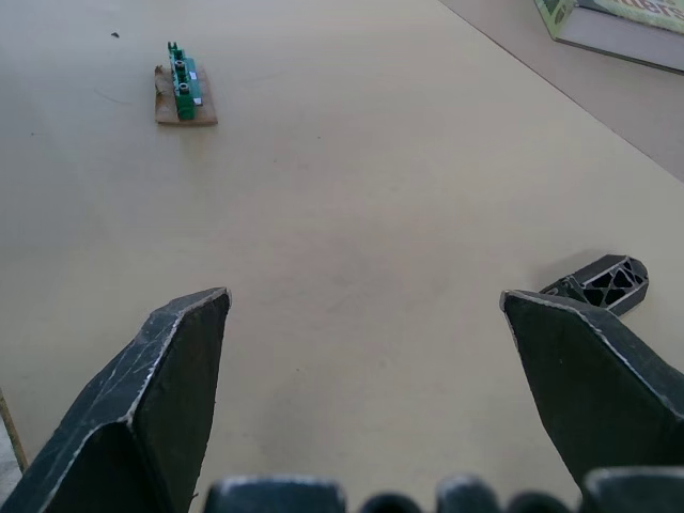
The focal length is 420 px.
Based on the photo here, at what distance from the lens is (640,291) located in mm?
197

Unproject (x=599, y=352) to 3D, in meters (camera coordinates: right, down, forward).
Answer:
(0.043, 0.016, 0.070)

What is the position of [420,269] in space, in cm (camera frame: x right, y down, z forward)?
(3.6, 0.6, 19.4)

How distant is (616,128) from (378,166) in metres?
0.213

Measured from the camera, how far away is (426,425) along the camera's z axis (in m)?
0.149

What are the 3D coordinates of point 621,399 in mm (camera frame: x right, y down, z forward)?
(44, 22, 66)

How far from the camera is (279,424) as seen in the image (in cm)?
13.7

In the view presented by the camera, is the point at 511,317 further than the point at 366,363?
No

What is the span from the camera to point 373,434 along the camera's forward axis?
14.5 cm

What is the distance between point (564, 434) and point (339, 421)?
0.265 feet

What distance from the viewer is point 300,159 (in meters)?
0.220

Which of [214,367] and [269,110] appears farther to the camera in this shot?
[269,110]

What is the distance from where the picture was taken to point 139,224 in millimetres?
176

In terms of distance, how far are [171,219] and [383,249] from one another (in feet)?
0.311

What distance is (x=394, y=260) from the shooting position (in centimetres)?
19.5

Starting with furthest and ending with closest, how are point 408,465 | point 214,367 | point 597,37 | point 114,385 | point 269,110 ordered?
point 597,37, point 269,110, point 408,465, point 214,367, point 114,385

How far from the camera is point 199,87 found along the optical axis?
9.27 inches

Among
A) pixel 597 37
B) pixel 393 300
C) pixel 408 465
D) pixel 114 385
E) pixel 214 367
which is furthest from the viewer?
pixel 597 37

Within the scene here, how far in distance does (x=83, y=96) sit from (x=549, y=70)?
34.6cm

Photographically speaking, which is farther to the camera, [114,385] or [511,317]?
[511,317]

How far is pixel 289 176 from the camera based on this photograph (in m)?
0.211

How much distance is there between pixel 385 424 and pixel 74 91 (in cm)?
22.0

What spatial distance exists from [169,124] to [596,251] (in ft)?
0.778
